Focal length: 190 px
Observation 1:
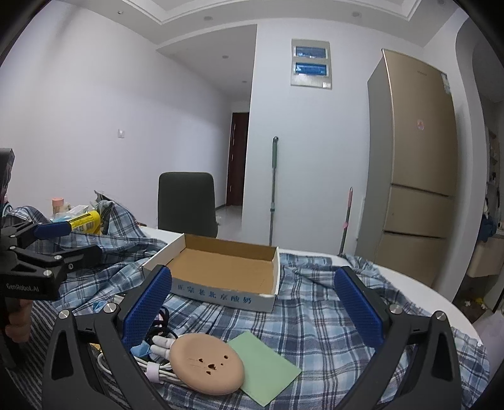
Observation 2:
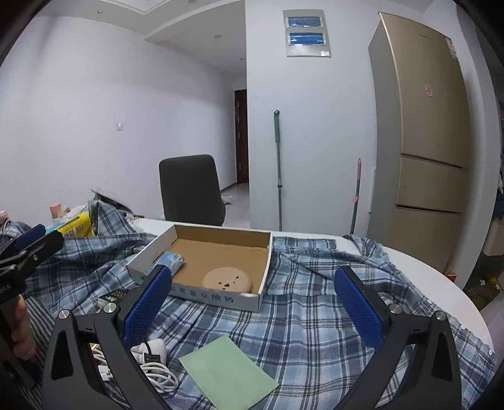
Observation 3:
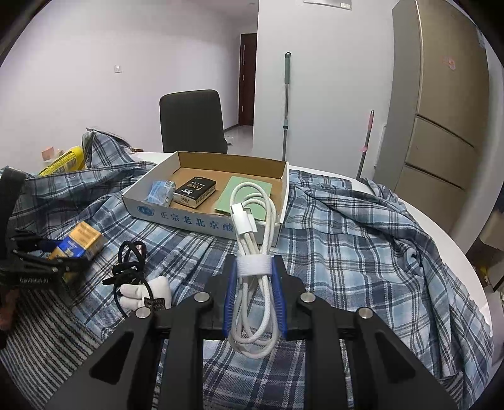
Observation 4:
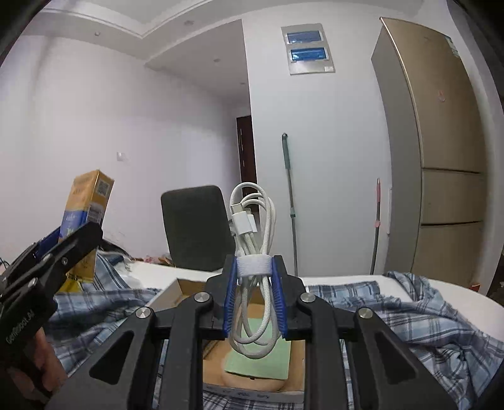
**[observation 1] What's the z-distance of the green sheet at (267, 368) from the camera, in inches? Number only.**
6.8

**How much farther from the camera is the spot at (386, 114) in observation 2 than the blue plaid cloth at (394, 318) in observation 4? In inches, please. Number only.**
24.7

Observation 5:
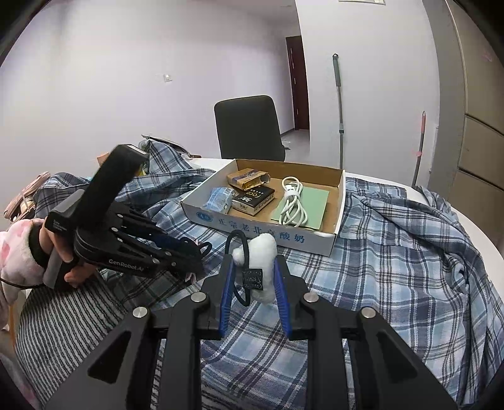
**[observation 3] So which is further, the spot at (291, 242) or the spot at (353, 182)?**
spot at (353, 182)

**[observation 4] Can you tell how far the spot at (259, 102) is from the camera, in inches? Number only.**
48.6

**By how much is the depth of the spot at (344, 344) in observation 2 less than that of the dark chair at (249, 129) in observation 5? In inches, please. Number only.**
34.2

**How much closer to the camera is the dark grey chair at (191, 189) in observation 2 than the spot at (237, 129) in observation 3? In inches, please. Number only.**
108.9

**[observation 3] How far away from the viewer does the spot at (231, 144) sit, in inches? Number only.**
120.9

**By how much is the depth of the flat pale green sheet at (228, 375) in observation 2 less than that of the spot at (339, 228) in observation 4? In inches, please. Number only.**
42.3

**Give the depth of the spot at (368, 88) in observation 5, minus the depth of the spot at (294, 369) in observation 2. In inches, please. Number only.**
28.6

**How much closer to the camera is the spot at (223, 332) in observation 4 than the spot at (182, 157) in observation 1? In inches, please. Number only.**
102.3

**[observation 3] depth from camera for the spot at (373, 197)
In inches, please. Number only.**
11.2

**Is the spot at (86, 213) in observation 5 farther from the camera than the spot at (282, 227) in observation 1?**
Nope.

